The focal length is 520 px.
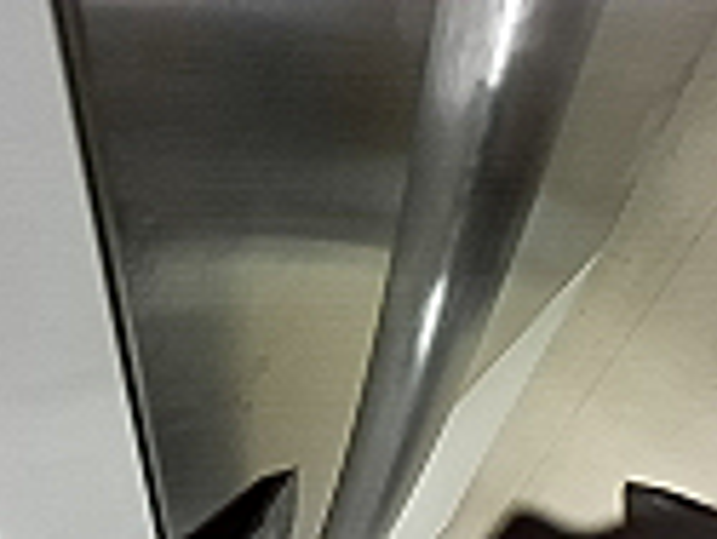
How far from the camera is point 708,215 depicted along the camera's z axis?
0.734 metres

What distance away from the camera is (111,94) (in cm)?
9.1

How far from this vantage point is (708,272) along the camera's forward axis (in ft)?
2.502

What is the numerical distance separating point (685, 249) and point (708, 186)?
0.336 ft

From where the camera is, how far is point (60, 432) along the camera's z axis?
0.363 feet

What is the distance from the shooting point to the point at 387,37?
0.127 meters

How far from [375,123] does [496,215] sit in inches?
1.63

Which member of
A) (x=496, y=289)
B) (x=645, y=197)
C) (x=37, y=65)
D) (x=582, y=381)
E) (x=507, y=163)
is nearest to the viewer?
(x=37, y=65)

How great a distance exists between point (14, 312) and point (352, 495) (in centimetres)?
15.0

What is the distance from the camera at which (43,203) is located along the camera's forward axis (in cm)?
9.1

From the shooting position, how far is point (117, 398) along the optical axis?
122 mm

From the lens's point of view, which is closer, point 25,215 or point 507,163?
point 25,215

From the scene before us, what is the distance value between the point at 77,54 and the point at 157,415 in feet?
0.312

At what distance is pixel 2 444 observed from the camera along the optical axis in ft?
0.335

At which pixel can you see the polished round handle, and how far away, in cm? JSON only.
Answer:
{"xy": [461, 243], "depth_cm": 13.1}

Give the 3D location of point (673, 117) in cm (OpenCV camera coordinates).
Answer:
(44.5, -21.5, 71.3)

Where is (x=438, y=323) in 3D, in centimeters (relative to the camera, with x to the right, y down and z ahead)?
(2.3, 1.5, 14.5)

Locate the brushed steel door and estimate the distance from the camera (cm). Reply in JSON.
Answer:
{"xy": [243, 260], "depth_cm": 13.4}

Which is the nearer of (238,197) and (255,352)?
(238,197)
